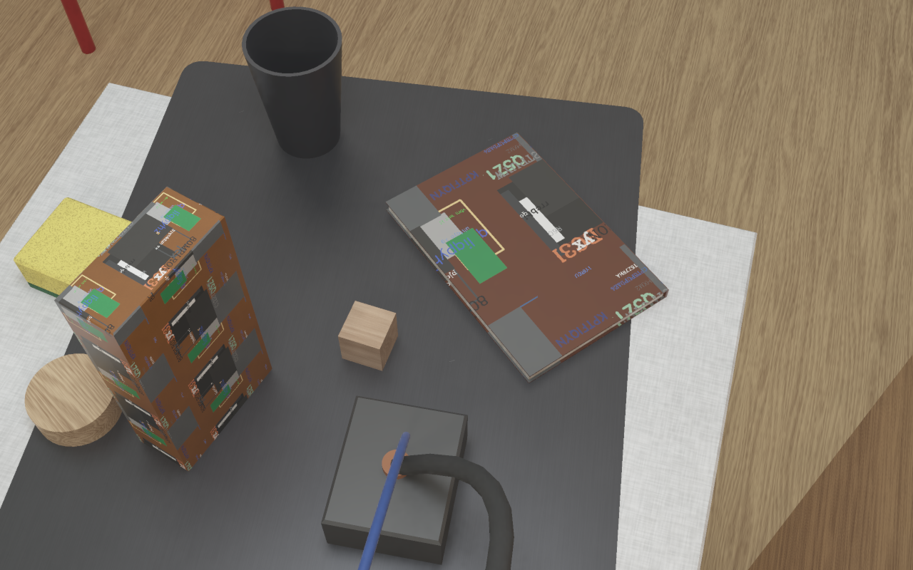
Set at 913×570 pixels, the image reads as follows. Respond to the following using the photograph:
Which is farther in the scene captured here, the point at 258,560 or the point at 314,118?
the point at 314,118

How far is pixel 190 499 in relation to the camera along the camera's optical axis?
0.651m

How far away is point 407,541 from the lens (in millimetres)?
601

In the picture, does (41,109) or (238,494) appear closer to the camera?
(238,494)

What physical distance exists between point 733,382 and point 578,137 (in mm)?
874

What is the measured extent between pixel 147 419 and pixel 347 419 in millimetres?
134

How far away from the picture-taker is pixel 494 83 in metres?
1.939

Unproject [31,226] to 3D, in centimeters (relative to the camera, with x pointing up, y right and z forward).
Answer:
(4.5, -32.4, 77.2)

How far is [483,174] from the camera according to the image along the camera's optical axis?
786 millimetres

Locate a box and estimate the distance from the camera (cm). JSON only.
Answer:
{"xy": [170, 325], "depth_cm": 55.9}

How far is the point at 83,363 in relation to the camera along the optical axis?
0.680 meters

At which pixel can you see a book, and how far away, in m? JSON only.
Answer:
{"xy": [526, 255], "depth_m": 0.744}

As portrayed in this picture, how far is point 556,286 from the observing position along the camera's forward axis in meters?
0.729

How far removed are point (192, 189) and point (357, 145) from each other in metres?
0.135

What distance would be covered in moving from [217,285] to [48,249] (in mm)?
202

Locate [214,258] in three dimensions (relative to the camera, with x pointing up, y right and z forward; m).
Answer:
(0.015, -0.136, 0.567)

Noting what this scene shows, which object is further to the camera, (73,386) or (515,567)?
(73,386)

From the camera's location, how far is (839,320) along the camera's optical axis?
64.75 inches

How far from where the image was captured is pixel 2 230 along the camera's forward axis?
1.744 m
